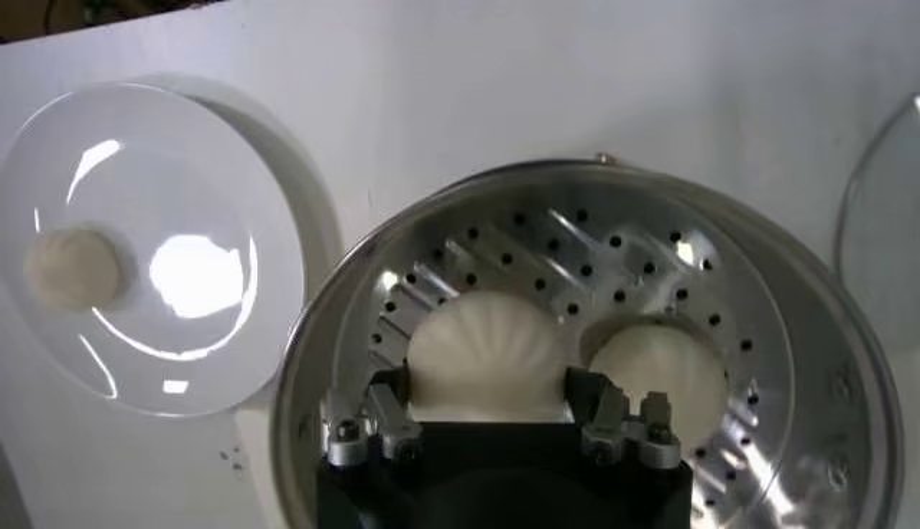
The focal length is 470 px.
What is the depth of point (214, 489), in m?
0.515
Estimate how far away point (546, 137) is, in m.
0.400
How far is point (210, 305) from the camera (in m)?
0.464
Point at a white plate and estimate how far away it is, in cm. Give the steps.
Position in the image: (130, 164)
Opposite edges: (152, 88), (152, 413)
Apparent size = 413 - 88 = 325 px
Actual size: about 32.7 cm
Depth = focal length * actual size / apparent size = 470 * 32.7 / 325 = 47.3 cm
